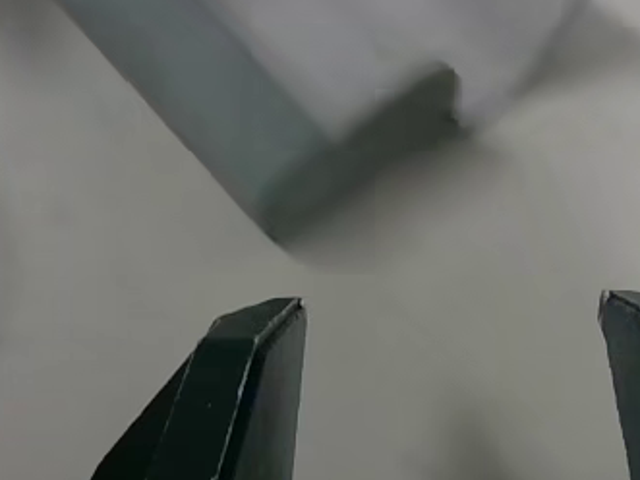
Work out how far point (366, 233) is from the camera's viewpoint. Answer in centimeters. -> About 17.8cm from the camera.
Estimate the camera's range to point (430, 115). Answer in centimeters. -> Roughly 18.1cm.
Find the difference in distance from the camera, point (480, 64) versus point (252, 206). Answer in centimeters. -> Just about 4.6cm.
For this image, determine the depth of point (577, 111). Answer in centimeters. -> The camera is 20.1cm from point (577, 111).
